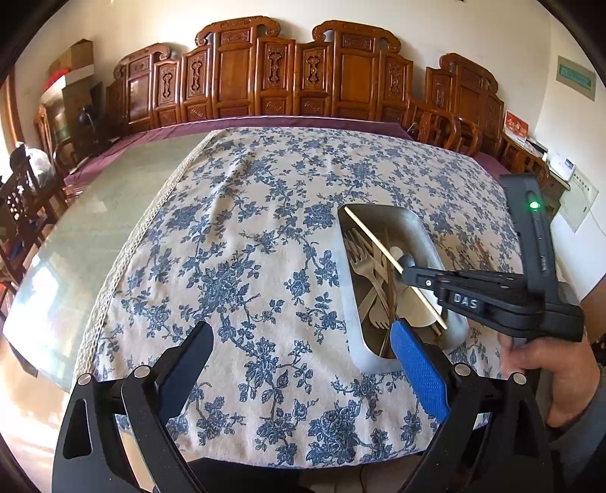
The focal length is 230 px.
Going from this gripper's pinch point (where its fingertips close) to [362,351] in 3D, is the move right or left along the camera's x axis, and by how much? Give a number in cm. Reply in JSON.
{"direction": "right", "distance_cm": 5.3}

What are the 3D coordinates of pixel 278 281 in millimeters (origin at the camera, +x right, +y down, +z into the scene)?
(-30, 28, 285)

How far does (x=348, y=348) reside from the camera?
231mm

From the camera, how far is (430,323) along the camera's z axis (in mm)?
220

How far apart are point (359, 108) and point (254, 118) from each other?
0.606 meters

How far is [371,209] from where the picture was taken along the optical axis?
31.3 cm

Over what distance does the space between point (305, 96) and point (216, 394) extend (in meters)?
1.395

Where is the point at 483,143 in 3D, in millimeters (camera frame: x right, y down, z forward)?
(1283, -815, 1129)

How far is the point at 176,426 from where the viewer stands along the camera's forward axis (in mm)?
160

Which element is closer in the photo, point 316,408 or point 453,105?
point 316,408

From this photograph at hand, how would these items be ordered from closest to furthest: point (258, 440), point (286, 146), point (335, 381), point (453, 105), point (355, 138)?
point (258, 440) < point (335, 381) < point (286, 146) < point (355, 138) < point (453, 105)

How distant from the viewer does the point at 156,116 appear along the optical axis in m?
1.104

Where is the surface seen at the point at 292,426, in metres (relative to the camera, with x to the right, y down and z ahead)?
(-0.010, 0.156, 0.176)

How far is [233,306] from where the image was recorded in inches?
10.18

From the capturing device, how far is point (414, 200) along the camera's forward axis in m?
0.425

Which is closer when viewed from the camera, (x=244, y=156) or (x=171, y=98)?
(x=244, y=156)

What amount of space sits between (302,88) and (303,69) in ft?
0.424

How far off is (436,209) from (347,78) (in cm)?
111.2

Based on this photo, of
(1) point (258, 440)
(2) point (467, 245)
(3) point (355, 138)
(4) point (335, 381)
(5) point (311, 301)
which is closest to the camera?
(1) point (258, 440)

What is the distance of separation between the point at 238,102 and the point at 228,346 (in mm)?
1373

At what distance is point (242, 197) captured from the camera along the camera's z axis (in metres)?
0.399

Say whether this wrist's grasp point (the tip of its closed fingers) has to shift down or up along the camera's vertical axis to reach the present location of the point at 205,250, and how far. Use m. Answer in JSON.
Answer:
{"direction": "up", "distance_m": 0.045}

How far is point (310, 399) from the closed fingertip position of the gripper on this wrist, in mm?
119

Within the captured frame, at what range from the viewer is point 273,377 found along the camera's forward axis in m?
0.208

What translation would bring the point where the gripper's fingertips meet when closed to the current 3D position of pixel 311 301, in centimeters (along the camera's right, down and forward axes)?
(1.1, 1.6, 13.7)

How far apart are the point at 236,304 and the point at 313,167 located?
34.6 cm

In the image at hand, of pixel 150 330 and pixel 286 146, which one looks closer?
pixel 150 330
